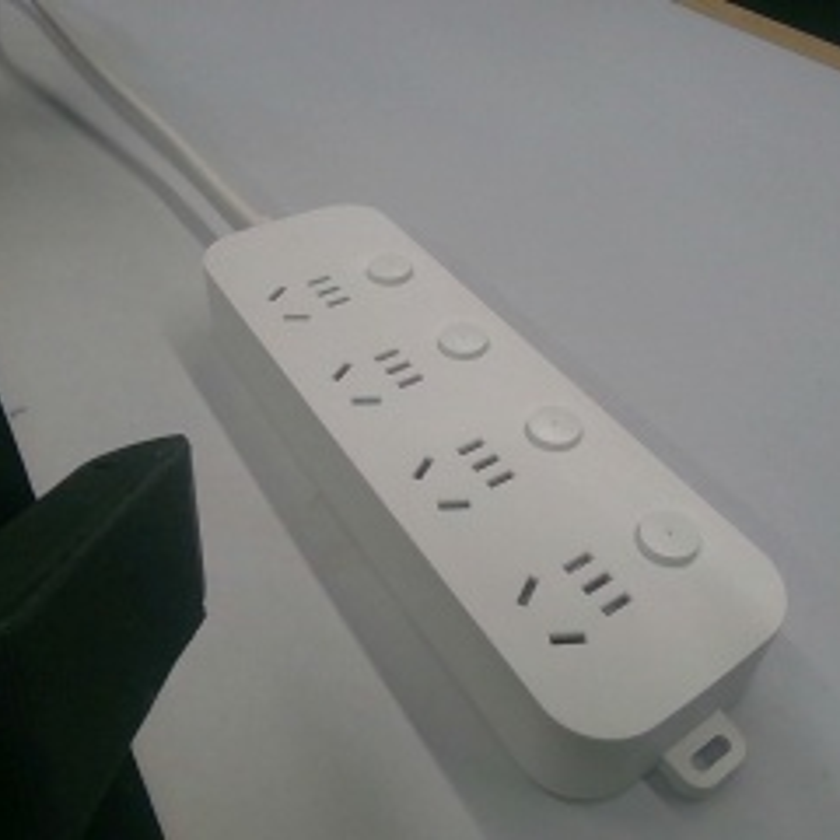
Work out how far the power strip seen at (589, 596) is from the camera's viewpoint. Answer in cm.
16.7
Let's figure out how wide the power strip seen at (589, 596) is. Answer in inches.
2.9
